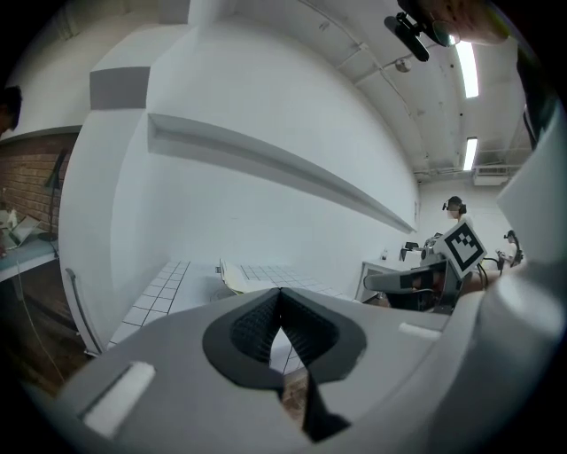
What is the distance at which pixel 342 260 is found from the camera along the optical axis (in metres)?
1.262

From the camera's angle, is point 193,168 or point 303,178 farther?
point 303,178

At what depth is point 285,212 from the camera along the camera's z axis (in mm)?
906

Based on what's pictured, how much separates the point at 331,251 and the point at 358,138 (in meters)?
1.145

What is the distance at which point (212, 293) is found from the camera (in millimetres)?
422

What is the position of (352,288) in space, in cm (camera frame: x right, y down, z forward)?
(85.3, 78.0, 143.9)

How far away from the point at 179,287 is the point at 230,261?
0.371 m

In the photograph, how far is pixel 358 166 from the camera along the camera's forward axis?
1080 millimetres

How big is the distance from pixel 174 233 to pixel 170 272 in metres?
0.222

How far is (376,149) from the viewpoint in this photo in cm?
130.4

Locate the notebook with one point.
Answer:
[233,278]

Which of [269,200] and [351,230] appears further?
[351,230]

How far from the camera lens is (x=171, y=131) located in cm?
51.2

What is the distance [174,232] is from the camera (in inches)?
23.32

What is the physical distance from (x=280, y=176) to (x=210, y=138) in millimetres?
487

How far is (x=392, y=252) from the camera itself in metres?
2.063

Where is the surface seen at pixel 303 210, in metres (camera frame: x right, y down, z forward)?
(0.155, -0.108, 0.978)

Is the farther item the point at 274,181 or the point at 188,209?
the point at 274,181
